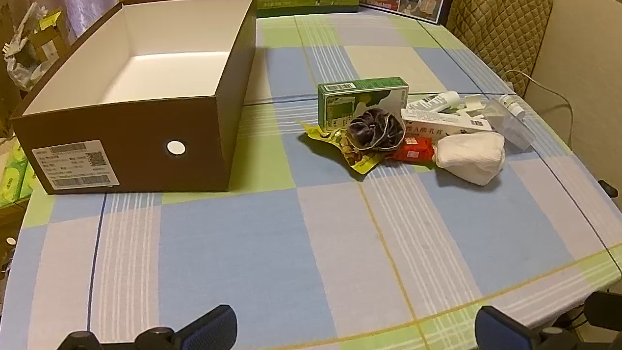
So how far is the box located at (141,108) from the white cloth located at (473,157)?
332 mm
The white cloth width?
55 mm
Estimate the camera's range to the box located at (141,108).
261 mm
